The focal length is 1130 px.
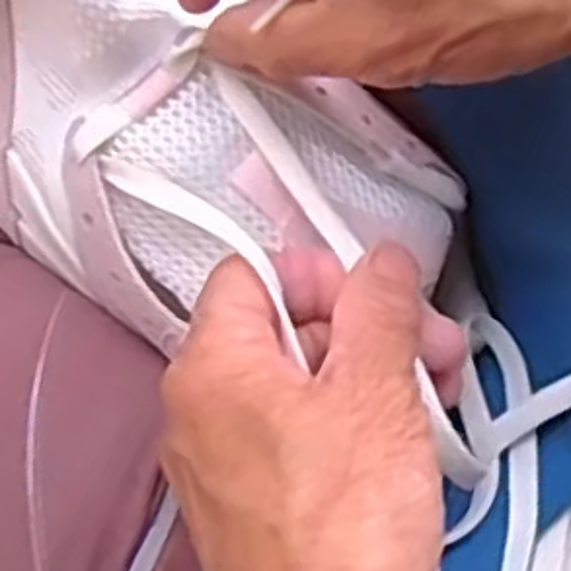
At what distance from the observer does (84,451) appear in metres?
0.309

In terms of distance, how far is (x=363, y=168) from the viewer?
331 mm

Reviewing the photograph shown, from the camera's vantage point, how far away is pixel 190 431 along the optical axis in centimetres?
26.2

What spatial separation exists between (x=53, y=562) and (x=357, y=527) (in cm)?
11.2

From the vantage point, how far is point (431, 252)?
34.1cm

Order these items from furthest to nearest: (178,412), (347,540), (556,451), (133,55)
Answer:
(556,451) → (133,55) → (178,412) → (347,540)

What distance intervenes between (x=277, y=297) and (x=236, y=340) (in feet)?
0.080

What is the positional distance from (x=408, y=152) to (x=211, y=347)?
4.18 inches

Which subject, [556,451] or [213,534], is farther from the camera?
[556,451]

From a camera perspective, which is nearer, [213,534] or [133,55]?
[213,534]

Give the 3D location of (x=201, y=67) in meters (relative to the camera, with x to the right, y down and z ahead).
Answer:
(-0.024, -0.062, 0.318)

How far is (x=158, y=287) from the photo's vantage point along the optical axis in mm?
323

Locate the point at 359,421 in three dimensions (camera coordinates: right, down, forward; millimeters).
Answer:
(16, 30, 250)

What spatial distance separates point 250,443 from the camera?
0.248 meters

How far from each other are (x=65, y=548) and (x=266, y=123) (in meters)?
0.128

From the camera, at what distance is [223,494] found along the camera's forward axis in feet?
0.817

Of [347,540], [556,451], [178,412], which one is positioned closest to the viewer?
[347,540]

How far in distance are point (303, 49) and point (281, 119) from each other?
0.044 m

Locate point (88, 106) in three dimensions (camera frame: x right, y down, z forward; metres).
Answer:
(-0.056, -0.051, 0.317)

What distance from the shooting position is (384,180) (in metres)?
0.334

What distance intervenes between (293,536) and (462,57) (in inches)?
4.59

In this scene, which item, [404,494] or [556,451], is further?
[556,451]

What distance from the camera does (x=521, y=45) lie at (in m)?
0.259
